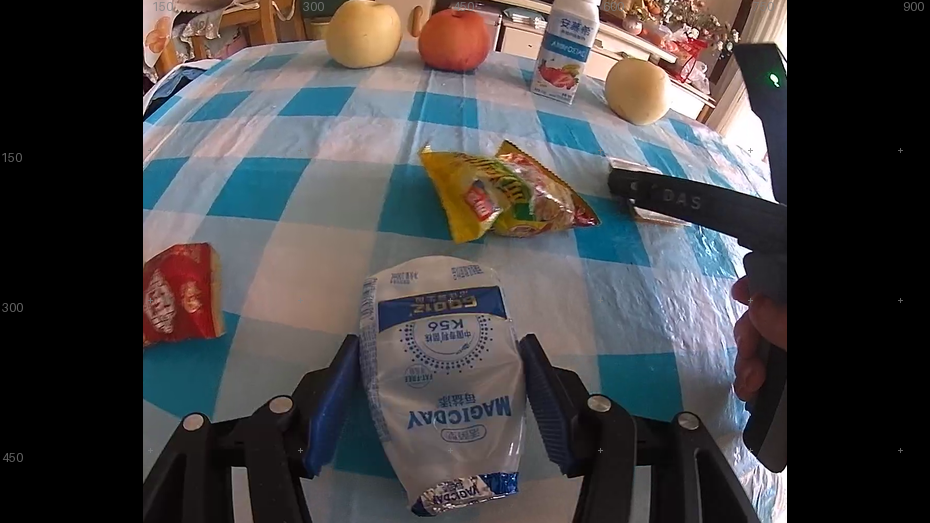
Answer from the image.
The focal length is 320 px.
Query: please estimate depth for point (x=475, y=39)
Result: 26.2 cm.
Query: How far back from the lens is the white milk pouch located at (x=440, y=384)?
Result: 9.7 cm.
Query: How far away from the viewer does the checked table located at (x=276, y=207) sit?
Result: 15.6 cm.
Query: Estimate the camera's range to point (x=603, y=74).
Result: 115.9 cm.
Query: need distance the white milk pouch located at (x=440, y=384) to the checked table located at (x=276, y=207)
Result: 13.3 cm.
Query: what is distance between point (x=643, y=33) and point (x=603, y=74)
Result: 32.1 cm.
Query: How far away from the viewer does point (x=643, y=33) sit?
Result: 101.3 cm.
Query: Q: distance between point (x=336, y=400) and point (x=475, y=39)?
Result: 32.0 cm.
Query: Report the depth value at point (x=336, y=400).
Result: 8.1 cm.
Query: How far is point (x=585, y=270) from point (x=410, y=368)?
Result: 11.2 cm.
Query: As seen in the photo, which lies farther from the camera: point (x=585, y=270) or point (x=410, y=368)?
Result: Point (x=585, y=270).
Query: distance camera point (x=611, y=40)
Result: 105.8 cm.
